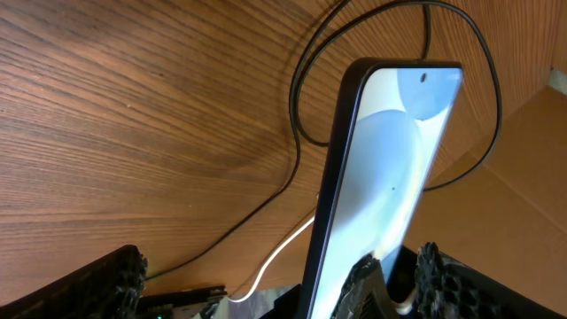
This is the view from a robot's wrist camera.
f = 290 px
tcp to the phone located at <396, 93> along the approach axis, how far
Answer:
The phone located at <396, 93>: 0.027 m.
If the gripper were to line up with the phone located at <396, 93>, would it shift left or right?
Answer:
Easy: right.
